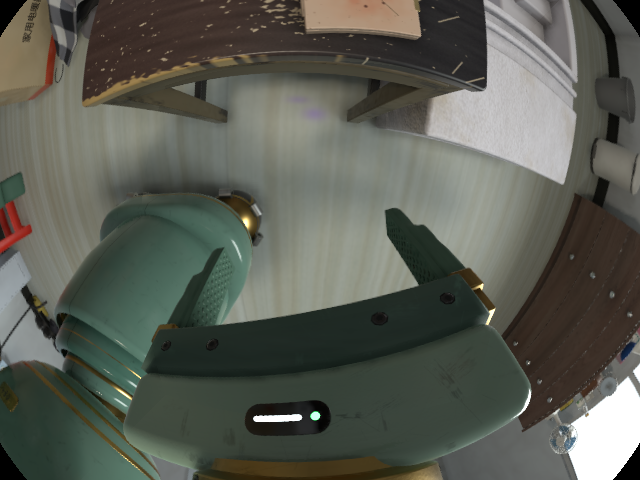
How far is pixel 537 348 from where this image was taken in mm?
895

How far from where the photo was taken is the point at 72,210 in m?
0.596

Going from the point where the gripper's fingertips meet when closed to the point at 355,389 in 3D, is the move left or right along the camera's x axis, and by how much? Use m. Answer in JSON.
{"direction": "right", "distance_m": 0.017}

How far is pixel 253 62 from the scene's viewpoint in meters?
0.157

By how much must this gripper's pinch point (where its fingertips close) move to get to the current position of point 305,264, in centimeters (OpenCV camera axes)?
(-4.1, 8.6, 65.2)

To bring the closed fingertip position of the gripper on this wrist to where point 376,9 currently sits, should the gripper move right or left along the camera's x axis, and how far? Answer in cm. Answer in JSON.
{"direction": "right", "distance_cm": 5.6}

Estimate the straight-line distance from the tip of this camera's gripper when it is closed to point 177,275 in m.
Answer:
0.314

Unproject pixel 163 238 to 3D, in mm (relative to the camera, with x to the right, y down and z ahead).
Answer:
(-300, -3, 367)

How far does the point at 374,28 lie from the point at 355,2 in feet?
0.096

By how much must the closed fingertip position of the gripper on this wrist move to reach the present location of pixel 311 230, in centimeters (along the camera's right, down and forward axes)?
(-1.8, -3.1, 58.8)

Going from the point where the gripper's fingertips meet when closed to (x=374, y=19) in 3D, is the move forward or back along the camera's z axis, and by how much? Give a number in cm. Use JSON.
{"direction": "back", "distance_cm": 3.3}

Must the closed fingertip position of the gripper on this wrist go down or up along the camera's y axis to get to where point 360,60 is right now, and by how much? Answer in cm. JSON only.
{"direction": "up", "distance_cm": 15.6}

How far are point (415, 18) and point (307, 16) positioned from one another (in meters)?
0.092

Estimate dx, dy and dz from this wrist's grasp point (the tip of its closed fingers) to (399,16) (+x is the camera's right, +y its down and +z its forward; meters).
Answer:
(0.076, -0.186, -0.036)

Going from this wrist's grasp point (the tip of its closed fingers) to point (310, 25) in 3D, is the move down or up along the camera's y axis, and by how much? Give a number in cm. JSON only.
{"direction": "up", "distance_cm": 16.7}

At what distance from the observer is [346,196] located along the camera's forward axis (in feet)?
2.266

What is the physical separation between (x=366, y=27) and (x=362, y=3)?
0.99 inches

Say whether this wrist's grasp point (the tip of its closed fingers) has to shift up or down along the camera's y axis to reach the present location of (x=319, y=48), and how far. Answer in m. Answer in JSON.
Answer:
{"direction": "up", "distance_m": 0.158}

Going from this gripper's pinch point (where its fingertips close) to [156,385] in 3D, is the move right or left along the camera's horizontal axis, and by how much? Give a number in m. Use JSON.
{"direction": "left", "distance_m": 0.039}

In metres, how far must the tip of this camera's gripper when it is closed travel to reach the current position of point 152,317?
0.292
